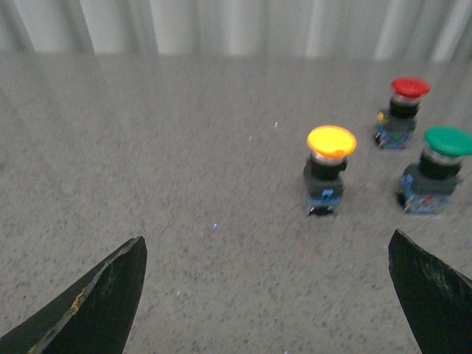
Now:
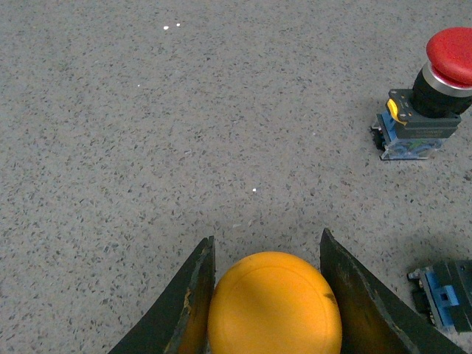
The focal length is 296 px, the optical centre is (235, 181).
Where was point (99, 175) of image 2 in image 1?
[223, 148]
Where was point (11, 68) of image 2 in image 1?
[169, 107]
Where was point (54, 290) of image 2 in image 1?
[207, 186]
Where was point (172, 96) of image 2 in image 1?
[259, 120]
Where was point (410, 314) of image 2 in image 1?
on the gripper
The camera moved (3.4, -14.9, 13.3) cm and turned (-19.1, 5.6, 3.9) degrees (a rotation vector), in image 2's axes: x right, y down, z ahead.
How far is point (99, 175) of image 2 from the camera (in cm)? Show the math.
Match in image 1: (223, 148)
Lens distortion: small
Corrected for the turn = (223, 148) rotated by (19.1, -5.6, -3.9) degrees = (185, 41)
Parallax in y = 41 - 175 = -134 px
Pixels from centre = 41 - 181 = -140 px
Depth = (focal length * move down - pixels from centre * move ahead) / parallax = (296 * (-14.9) - (-140) * 13.3) / (-134) = (-4410.4 - (-1862)) / (-134) = -2548.4 / (-134) = 19.0 cm
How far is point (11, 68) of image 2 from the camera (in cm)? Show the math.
Match in image 1: (169, 107)
Lens distortion: small
Corrected for the turn = (169, 107) rotated by (19.1, -5.6, -3.9) degrees = (115, -10)
Parallax in x = 115 - 11 = 104 px
Pixels from centre = 115 - 235 = -120 px
Depth = (focal length * move right - pixels from centre * move ahead) / parallax = (296 * 3.4 - (-120) * 13.3) / 104 = (1006.4 - (-1596)) / 104 = 2602.4 / 104 = 25.0 cm
